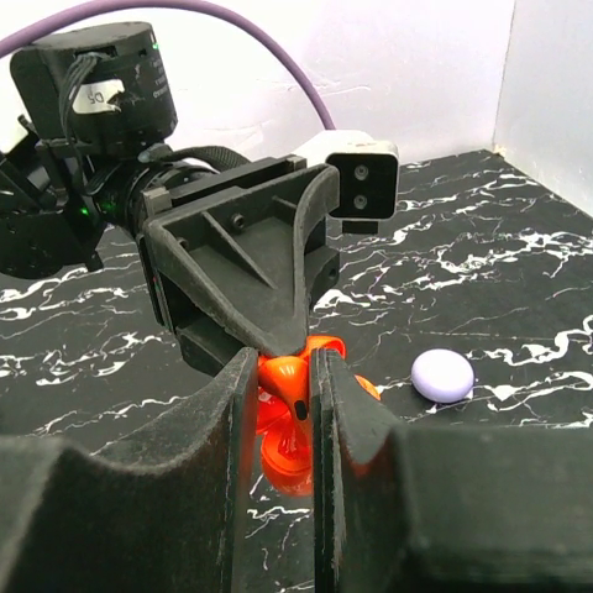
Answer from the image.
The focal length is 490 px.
Euclidean distance the purple round case @ (442, 374) to the tiny red earbud @ (297, 371) = 270mm.
depth at the tiny red earbud = 143mm.
the purple round case_width = 49mm.
